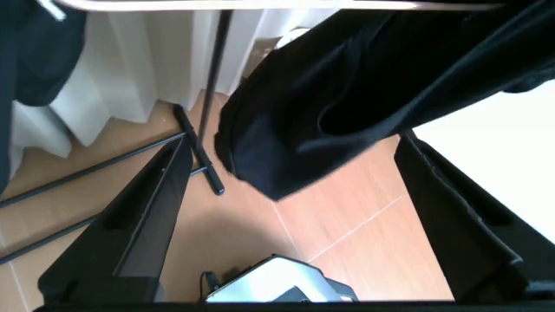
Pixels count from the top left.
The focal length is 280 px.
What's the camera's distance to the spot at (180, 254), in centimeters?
About 99.1 cm

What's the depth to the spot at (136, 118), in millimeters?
About 1052 mm

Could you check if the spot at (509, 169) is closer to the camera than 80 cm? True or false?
False

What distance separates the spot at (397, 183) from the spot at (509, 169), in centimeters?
About 44.7 cm

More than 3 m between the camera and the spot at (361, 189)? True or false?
False

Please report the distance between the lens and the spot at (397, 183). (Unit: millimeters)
About 1419 mm

